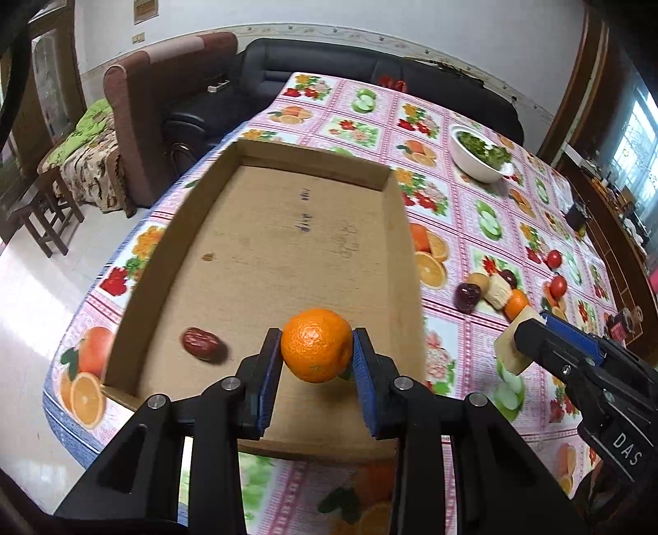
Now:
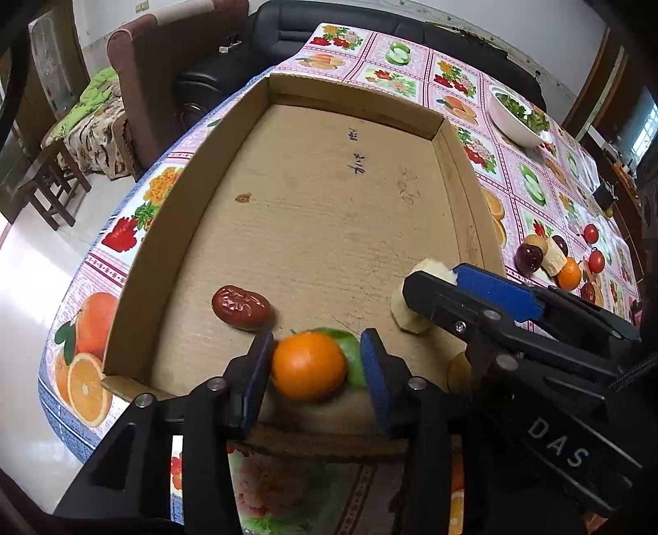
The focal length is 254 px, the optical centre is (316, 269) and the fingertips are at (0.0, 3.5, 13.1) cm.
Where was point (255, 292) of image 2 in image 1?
[211, 333]
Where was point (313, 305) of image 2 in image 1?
[255, 343]
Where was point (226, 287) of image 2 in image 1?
[191, 328]
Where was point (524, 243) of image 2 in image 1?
[463, 282]
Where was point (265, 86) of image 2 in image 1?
[234, 150]
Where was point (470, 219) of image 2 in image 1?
[401, 268]
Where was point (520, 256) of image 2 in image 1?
[457, 295]
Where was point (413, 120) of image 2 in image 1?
[363, 175]
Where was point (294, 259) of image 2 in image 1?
[243, 307]
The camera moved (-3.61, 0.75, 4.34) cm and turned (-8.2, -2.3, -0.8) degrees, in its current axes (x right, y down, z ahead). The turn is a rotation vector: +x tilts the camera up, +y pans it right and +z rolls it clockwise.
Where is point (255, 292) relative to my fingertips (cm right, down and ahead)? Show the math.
Same point in image 1: (211, 333)
Lens distortion: too large to triangulate
Depth by eye ≈ 12.9 cm
Right of the camera = (x − centre x) × depth ÷ focal length = (255 − 316) × 12.9 ÷ 254 = -3.1 cm
Down from the camera = (y − centre y) × depth ÷ focal length = (292 − 269) × 12.9 ÷ 254 = 1.2 cm
Offset = (right, down, depth) − fingertips = (-3.1, 1.2, 12.9) − (0.0, 3.5, 13.1) = (-3.1, -2.3, -0.2) cm
Between the fingers? no
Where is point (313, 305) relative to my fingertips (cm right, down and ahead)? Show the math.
Same point in image 1: (255, 343)
Lens distortion: too large to triangulate
Depth by eye ≈ 14.2 cm
Right of the camera = (x − centre x) × depth ÷ focal length = (313 − 316) × 14.2 ÷ 254 = -0.2 cm
Down from the camera = (y − centre y) × depth ÷ focal length = (305 − 269) × 14.2 ÷ 254 = 2.0 cm
Offset = (right, down, depth) − fingertips = (-0.2, 2.0, 14.2) − (0.0, 3.5, 13.1) = (-0.2, -1.5, 1.1) cm
Between the fingers? no
